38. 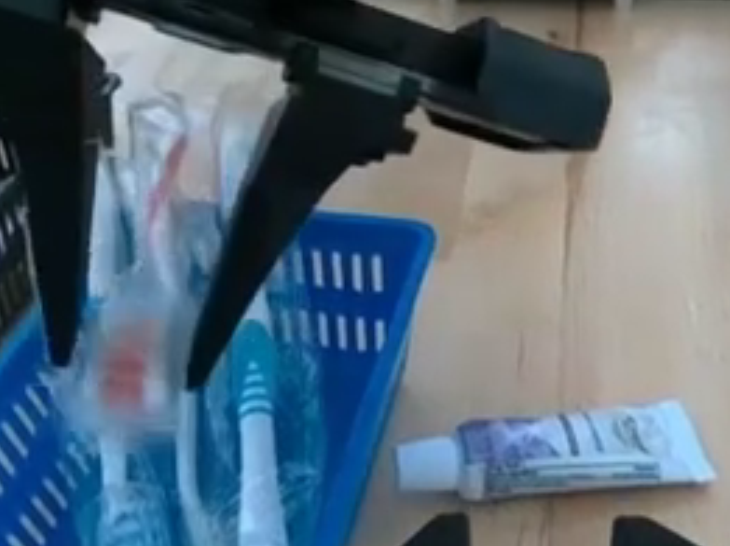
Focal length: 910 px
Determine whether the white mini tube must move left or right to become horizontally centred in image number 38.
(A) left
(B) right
(A) left
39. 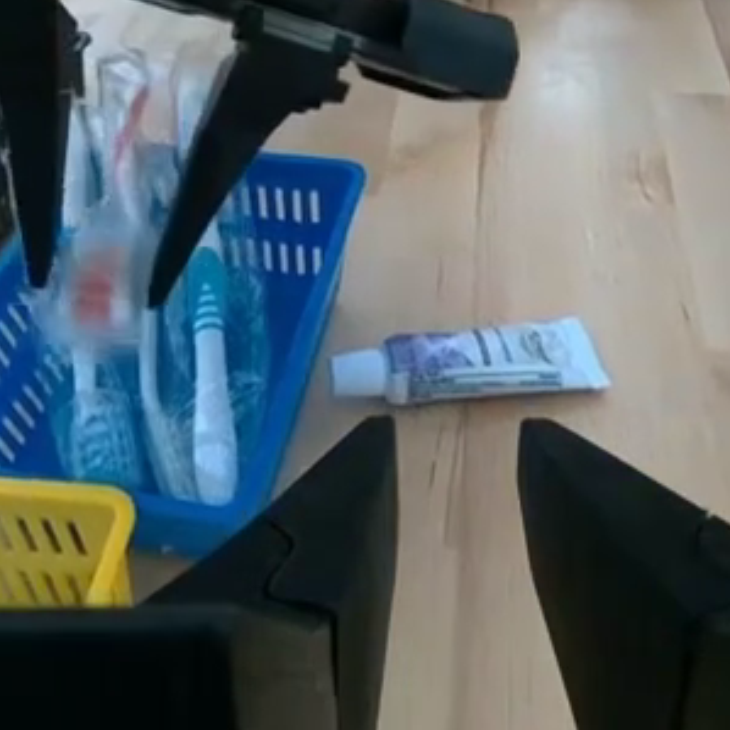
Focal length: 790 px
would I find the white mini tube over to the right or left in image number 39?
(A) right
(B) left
(A) right
